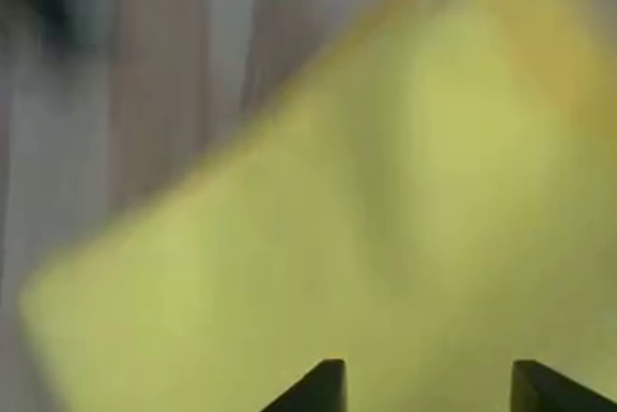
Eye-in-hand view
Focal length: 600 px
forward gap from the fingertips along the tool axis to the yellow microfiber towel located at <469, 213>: 4 in.
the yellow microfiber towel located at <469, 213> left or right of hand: Right.
